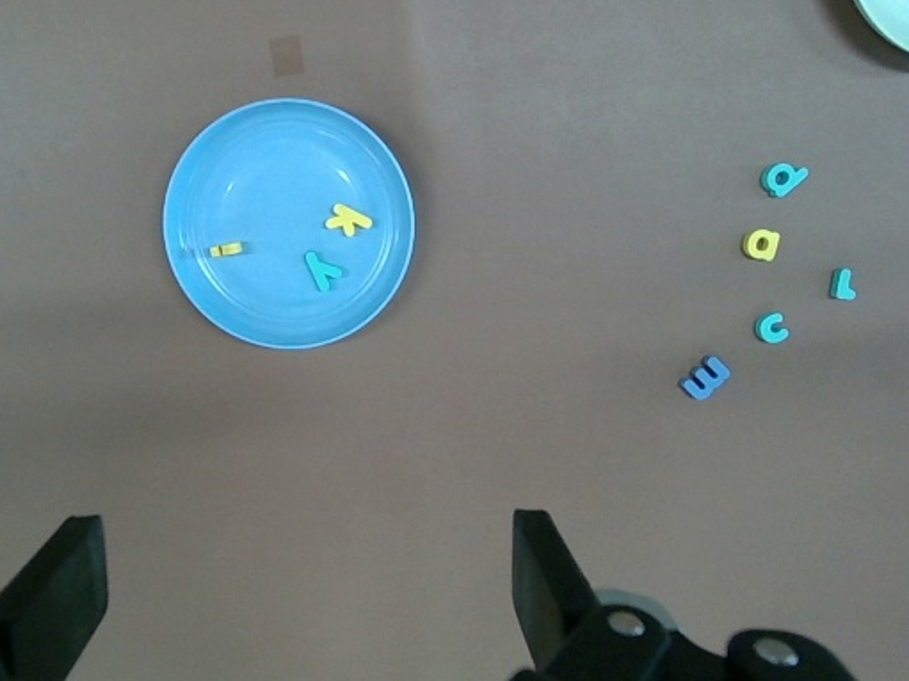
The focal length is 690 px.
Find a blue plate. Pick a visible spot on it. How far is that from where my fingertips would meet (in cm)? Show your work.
Where the fingertips would meet: pixel (312, 526), depth ≈ 16.4 cm
Blue plate: pixel (285, 280), depth ≈ 56.6 cm
Forward = object depth - fingertip depth = 56.6 - 16.4 = 40.2 cm
Right of the fingertips ≈ -4.7 cm
Down from the fingertips ≈ -5.0 cm
Distance = √(forward² + right² + down²) = √(40.2² + (-4.7)² + (-5.0)²) = 40.8 cm
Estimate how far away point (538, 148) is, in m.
0.560
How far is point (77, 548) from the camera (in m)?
0.135
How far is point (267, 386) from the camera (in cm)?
58.3
